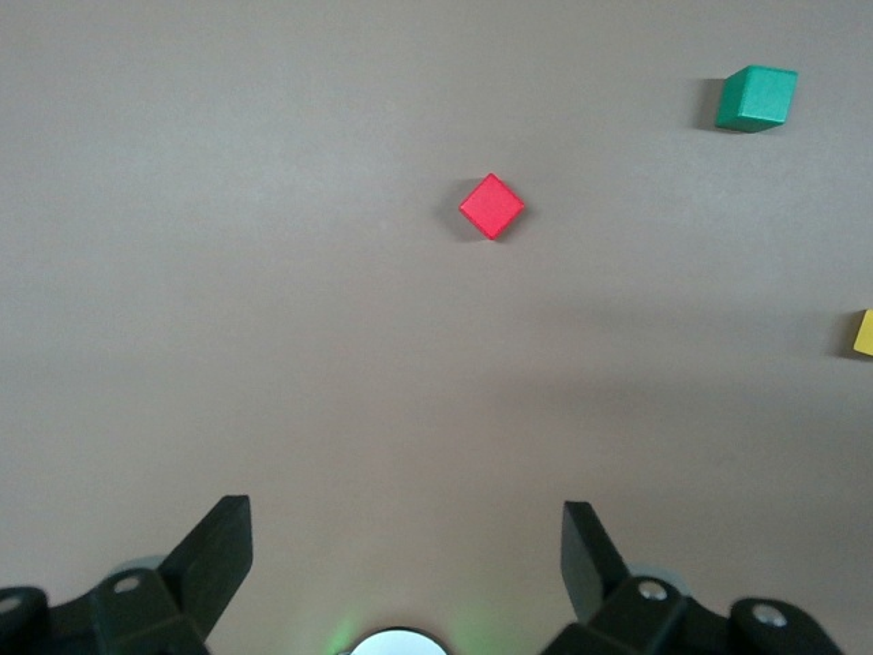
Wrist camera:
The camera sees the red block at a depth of 543 mm.
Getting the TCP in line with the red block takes 64 mm right and 160 mm up.
